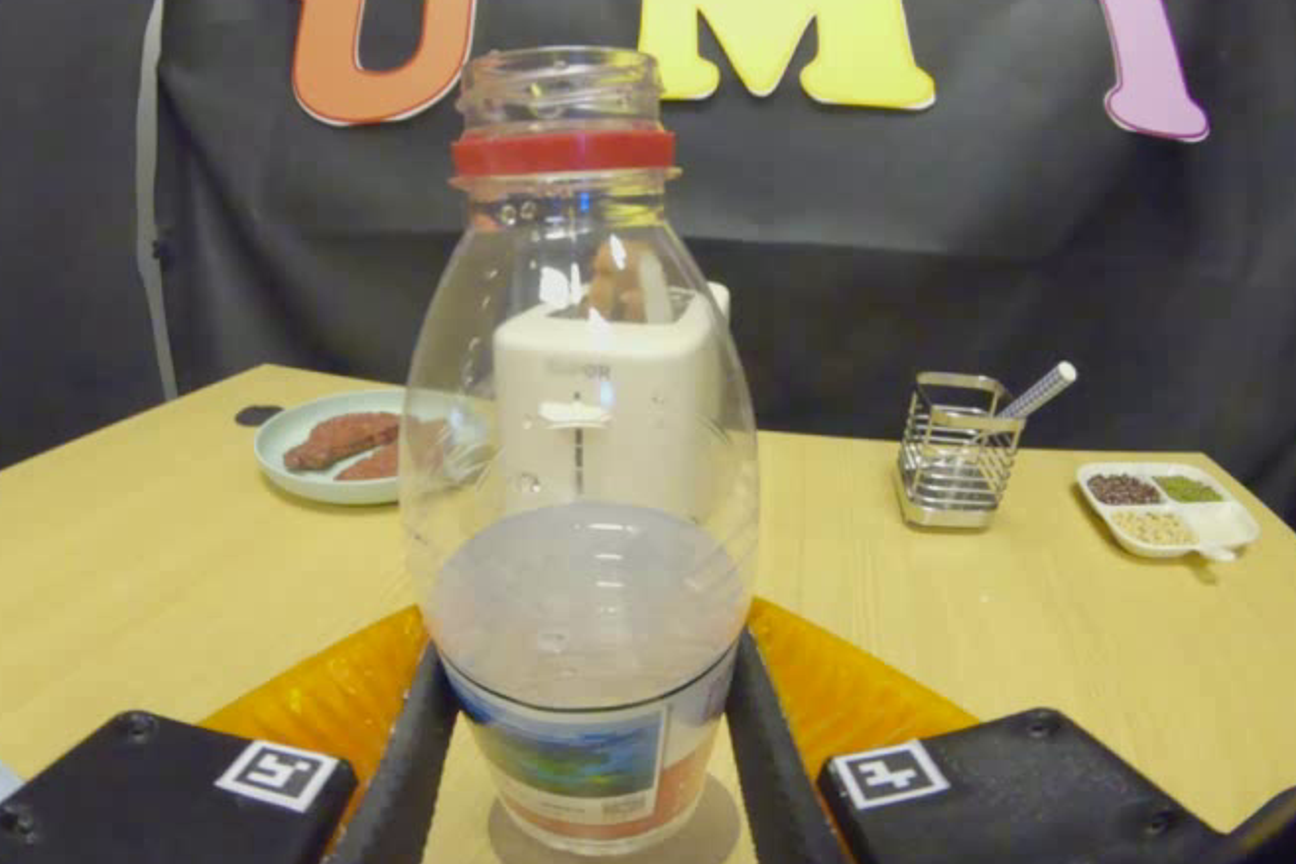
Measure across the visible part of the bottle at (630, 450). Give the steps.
Real size ~ 5.5 cm
Edges: (404, 450), (755, 450)
Size in the image = 755 - 404 = 351 px
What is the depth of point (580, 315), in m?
0.088
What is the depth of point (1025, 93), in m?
0.512
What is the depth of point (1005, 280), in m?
0.565
